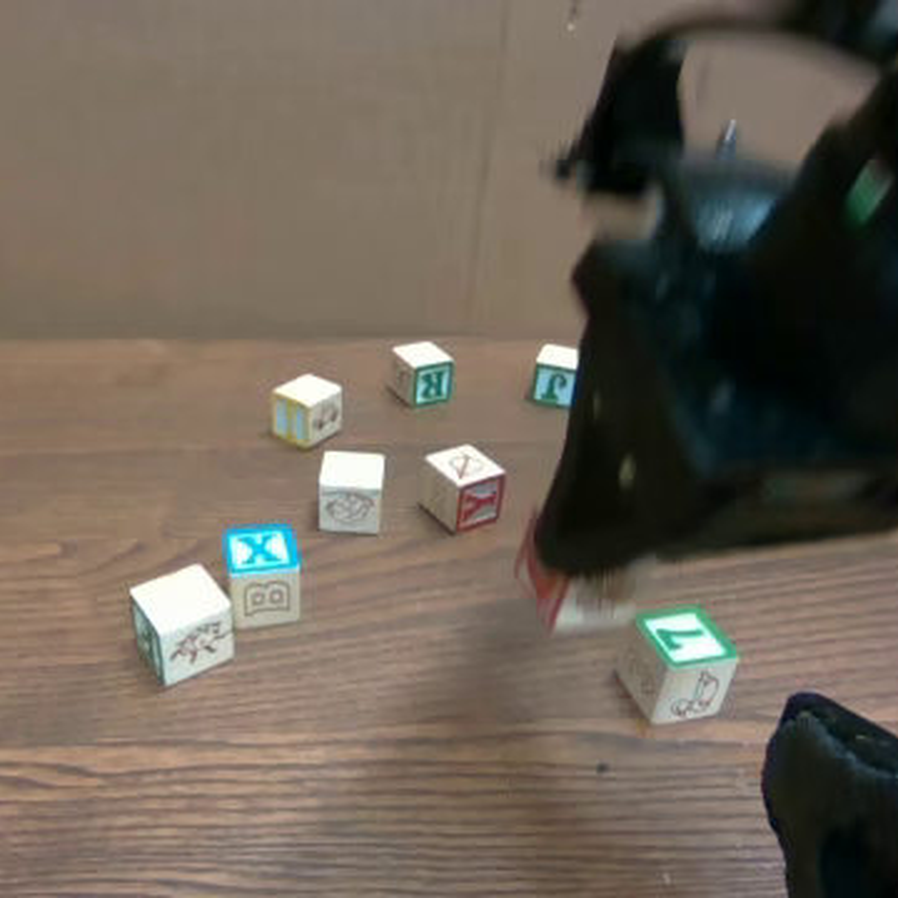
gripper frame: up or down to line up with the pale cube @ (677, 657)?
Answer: down
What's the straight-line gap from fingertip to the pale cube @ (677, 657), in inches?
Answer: 9.4 in
